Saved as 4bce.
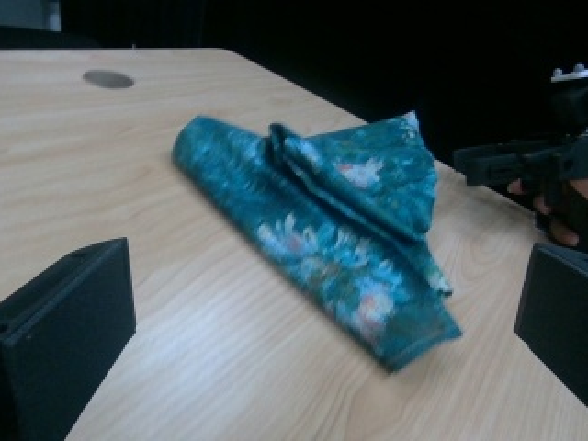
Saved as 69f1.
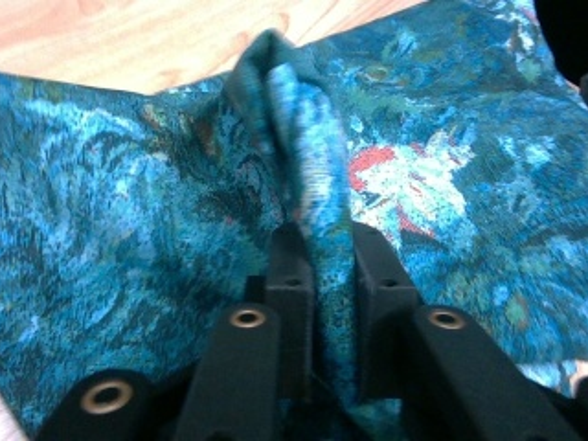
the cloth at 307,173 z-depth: 3 in
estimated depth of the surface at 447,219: 5 in
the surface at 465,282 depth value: 4 in
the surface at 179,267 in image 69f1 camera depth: 4 in
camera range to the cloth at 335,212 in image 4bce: 11 in
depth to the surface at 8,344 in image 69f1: 3 in
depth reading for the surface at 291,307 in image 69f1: 3 in
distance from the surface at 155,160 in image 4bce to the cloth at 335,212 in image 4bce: 6 in
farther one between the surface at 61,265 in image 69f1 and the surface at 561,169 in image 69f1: the surface at 561,169 in image 69f1
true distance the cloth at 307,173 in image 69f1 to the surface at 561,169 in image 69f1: 3 in
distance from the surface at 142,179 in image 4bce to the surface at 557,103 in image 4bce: 14 in
